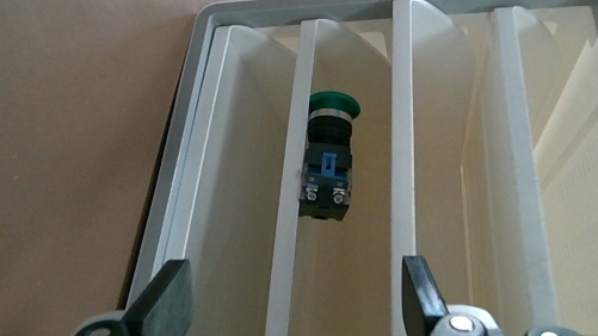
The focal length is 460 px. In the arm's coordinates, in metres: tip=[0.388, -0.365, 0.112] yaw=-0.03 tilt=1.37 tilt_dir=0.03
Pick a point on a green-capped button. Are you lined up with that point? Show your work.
Green-capped button: pixel (330, 161)
Spot straight below the gripper: (19, 256)
Error right in the picture ≈ 0.115 m
Error up in the picture ≈ 0.023 m
Picture right, in the arm's axes = (cos(yaw), sin(yaw)) = (cos(-0.03), sin(-0.03)) = (1.000, -0.030)
Picture up, in the arm's axes = (-sin(yaw), cos(yaw)) = (0.030, 1.000)
Move = error right · picture right + error up · picture up = 0.115 · (1.000, -0.030) + 0.023 · (0.030, 1.000) = (0.116, 0.020) m
Target = tip + move = (0.388, -0.365) + (0.116, 0.020) = (0.504, -0.345) m
Distance to move = √(0.116² + 0.020²) = 0.118 m
Lined up (within 0.02 m)? 0.118 ≥ 0.02, so no
